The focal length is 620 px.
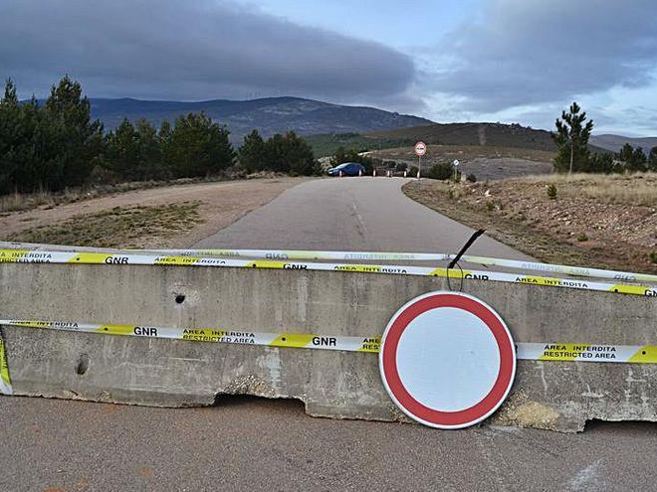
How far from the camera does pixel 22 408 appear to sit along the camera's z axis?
14.7ft

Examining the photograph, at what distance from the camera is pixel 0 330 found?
4.79 metres

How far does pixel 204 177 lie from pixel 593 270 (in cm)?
4599

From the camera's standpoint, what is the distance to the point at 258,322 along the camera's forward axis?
4.63m

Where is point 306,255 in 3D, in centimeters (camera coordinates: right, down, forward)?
(-19, 9, 543)

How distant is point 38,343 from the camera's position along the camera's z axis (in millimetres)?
4772

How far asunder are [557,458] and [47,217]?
19.2 meters

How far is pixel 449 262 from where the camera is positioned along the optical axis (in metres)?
5.14

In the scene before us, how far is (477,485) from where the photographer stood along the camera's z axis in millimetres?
3491

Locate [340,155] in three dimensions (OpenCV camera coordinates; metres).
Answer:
(1.60, -11.48, 78.62)

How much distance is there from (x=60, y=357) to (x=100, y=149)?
4117 cm

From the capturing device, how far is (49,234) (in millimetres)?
14713

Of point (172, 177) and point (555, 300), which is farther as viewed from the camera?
point (172, 177)

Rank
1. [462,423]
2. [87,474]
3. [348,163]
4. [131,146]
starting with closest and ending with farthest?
[87,474] < [462,423] < [131,146] < [348,163]

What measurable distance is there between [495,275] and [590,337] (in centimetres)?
81

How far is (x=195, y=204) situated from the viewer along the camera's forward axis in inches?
873

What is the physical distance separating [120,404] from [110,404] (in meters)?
0.07

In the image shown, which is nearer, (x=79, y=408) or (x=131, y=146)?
(x=79, y=408)

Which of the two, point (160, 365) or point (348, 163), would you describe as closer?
point (160, 365)

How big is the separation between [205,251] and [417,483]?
9.67 ft

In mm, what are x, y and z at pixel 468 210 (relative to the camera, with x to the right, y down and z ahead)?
(5700, -1460, 25071)

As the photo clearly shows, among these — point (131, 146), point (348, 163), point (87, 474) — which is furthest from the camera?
point (348, 163)

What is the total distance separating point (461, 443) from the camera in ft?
13.3
